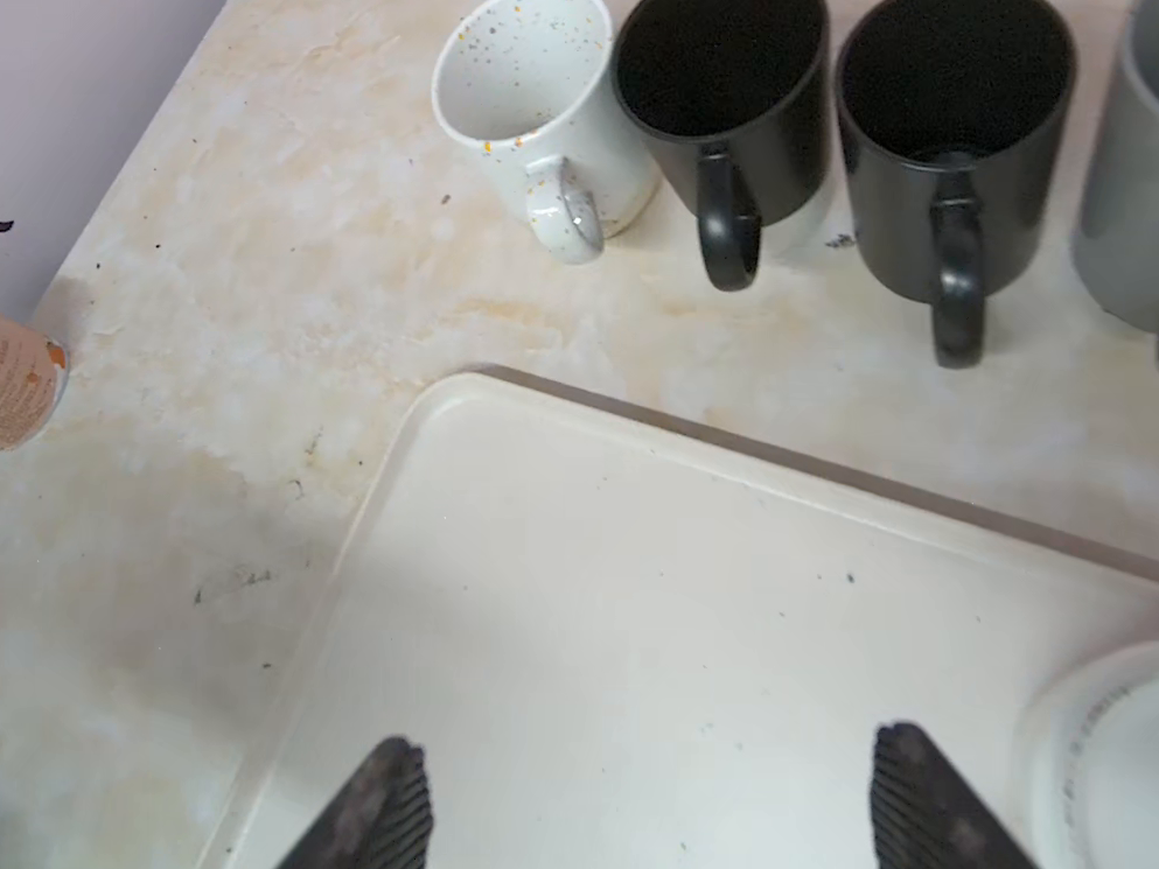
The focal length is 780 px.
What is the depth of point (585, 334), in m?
0.39
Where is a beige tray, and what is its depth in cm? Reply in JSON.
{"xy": [642, 618], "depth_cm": 32.4}
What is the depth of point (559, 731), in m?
0.32
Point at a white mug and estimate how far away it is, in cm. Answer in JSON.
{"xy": [517, 89], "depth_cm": 41.0}
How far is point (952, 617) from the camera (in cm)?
28.7
